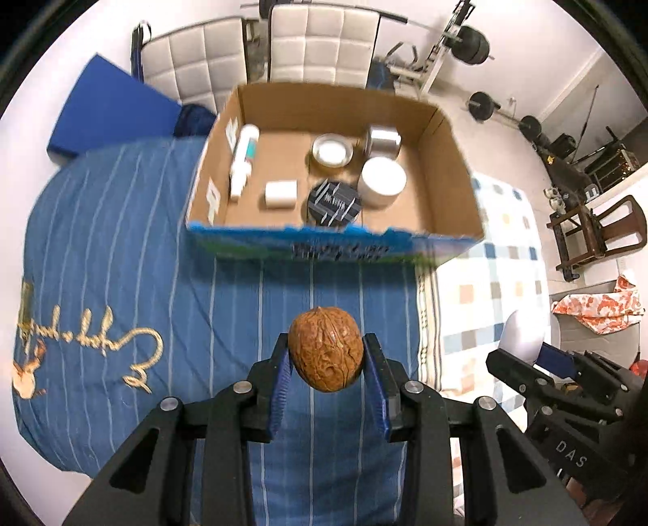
If they were exactly equal in size, which would fill more of the frame: the brown walnut at (327, 347) or the dark disc at (335, 201)?
the brown walnut
Would the open cardboard box at (444, 141) have to move leftward in the picture to reach its centre?
yes
